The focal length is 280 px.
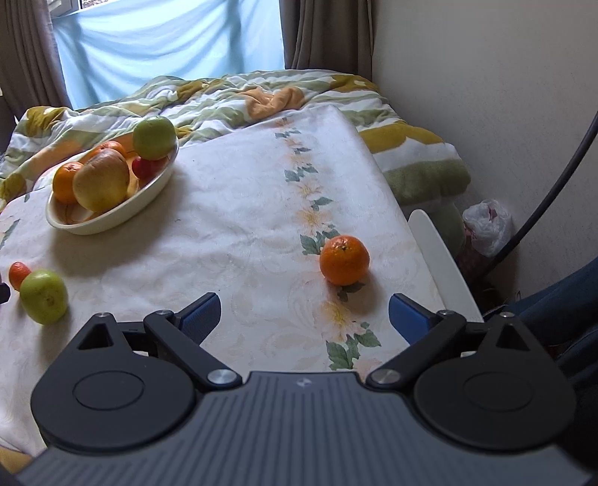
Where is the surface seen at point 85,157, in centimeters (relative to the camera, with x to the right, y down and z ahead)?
(-31.4, -10.4, 30.2)

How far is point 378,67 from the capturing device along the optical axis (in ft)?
3.618

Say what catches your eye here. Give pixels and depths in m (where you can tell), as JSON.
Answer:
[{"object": "blue-clad leg", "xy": [561, 310]}, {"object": "dark cable", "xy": [564, 179]}, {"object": "wall", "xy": [486, 111], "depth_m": 0.572}, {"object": "plastic bag", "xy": [486, 224], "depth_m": 0.591}, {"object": "bowl", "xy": [123, 213], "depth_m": 0.232}, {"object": "orange", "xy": [344, 259], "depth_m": 0.190}]

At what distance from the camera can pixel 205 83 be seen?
102.1 centimetres

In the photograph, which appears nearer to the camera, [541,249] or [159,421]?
[159,421]

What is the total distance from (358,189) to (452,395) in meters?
0.239

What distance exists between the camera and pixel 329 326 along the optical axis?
18.4cm

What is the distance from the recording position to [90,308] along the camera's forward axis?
18.5 centimetres

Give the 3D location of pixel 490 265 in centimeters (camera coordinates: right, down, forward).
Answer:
(38.6, 7.3, 47.5)

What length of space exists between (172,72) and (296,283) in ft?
4.959

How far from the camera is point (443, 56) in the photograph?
662mm

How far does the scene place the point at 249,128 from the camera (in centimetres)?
39.0

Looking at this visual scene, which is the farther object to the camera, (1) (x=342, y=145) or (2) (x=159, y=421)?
(1) (x=342, y=145)

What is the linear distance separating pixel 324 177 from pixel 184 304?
188 mm

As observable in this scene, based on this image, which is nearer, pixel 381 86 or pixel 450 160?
pixel 450 160

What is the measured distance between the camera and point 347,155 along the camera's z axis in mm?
310

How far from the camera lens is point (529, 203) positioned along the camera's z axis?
19.46 inches

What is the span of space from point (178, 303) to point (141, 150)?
0.591 feet
